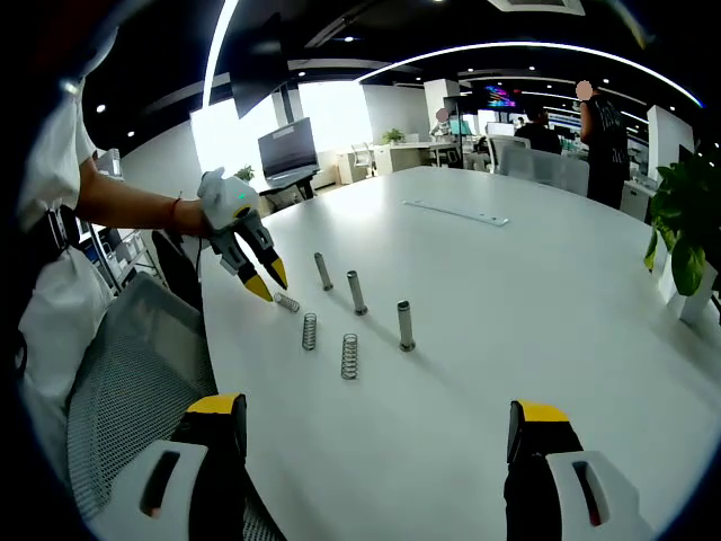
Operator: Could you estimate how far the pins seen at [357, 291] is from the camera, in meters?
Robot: 0.280 m from the camera.
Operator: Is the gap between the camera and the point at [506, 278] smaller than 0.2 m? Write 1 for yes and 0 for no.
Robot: 0
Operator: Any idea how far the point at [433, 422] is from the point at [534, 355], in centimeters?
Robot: The distance is about 12.8 cm.
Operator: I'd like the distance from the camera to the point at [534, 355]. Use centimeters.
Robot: Estimated at 20.0 cm.
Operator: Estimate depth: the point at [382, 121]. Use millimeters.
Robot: Its depth is about 4620 mm.
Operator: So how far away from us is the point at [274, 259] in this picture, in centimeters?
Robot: 33.9 cm.
